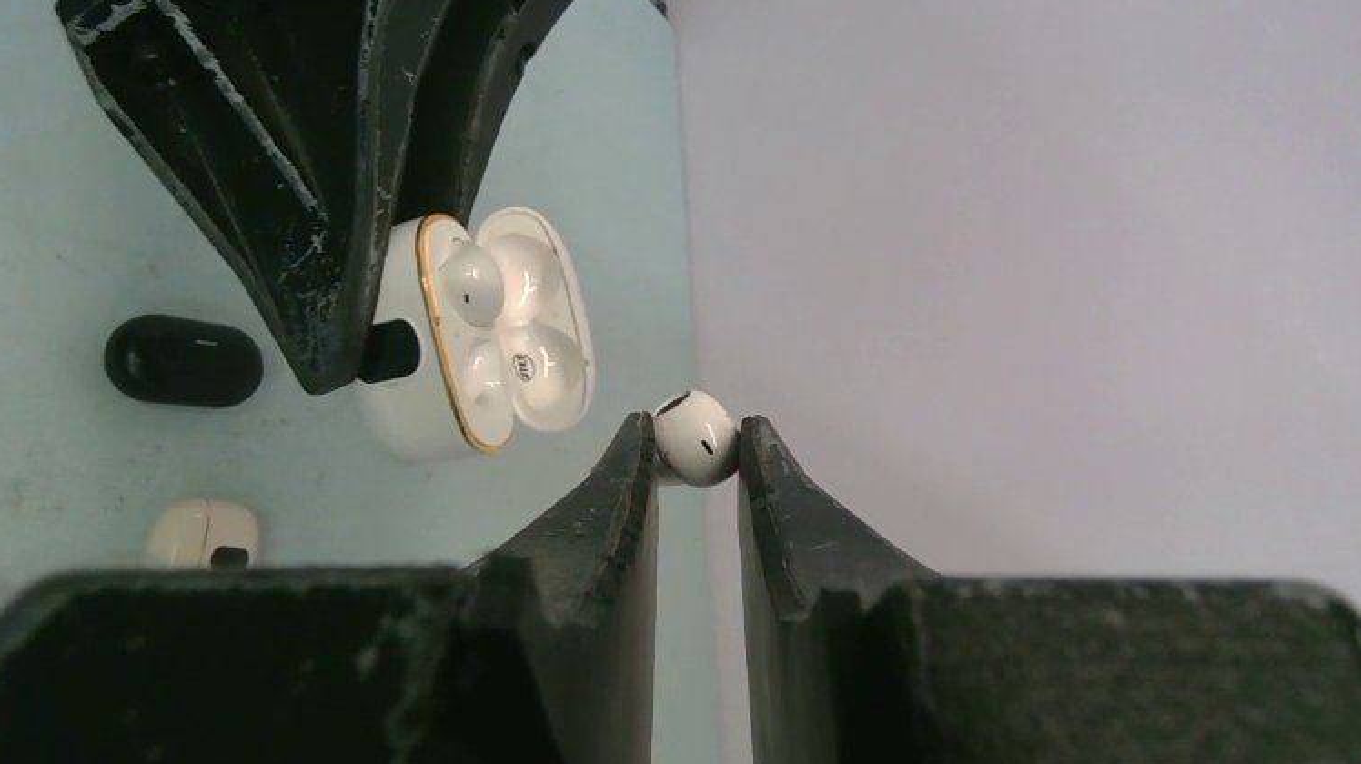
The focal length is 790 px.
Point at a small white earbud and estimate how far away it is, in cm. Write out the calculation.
Location: (692, 424)
Edge pixels: (671, 400), (724, 479)
Apparent size = sqrt((724 - 671)**2 + (479 - 400)**2) = 95 px
Physical size ~ 1.7 cm
Depth = focal length * physical size / apparent size = 790 * 1.7 / 95 = 14.1 cm
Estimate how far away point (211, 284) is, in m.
0.38
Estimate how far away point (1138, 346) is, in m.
0.66
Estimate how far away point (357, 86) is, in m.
0.15
